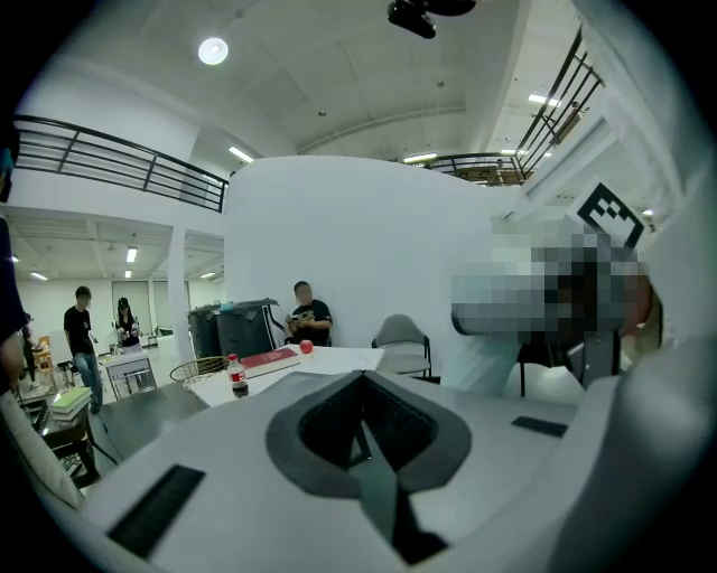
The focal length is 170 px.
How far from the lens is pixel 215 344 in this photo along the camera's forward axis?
1742 mm

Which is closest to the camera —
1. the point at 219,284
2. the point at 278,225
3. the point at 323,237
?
the point at 323,237

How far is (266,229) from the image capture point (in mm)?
2204

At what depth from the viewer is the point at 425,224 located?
1.583m

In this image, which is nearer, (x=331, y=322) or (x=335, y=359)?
(x=335, y=359)

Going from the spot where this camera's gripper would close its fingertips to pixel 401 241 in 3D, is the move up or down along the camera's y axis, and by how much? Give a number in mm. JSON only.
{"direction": "up", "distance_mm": 523}

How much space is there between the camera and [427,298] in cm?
158.5

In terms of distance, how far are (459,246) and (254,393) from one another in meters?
1.863

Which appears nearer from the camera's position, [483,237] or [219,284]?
[483,237]

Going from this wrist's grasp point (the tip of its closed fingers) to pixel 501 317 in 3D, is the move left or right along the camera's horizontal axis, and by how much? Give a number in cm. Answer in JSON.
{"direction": "right", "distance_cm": 7.5}

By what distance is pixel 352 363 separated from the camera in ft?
2.528

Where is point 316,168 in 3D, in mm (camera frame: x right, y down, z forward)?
(-566, -1595, 1957)

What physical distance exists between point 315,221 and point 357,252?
2.279 ft

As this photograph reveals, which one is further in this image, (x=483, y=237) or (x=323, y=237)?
(x=323, y=237)

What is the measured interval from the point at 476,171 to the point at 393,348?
4006mm

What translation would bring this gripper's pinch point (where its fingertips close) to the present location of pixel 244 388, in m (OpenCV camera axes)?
(-0.411, 0.308, 0.369)

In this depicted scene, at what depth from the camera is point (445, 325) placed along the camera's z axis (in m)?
1.533

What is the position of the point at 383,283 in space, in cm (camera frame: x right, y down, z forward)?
(25.5, -3.6, 171.3)

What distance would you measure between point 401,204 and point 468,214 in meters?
0.699

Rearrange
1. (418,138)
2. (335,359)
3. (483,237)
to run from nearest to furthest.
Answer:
(335,359) → (483,237) → (418,138)

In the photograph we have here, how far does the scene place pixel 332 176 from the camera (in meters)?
1.887

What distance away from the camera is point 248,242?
2.323 meters

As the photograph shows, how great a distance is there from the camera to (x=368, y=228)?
1757 millimetres

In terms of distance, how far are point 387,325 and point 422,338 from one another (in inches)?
14.50

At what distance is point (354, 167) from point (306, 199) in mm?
731

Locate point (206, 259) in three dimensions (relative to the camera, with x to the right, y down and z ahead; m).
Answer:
(-4.602, -0.856, 4.073)

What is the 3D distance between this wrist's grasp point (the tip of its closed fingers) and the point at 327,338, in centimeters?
168.9
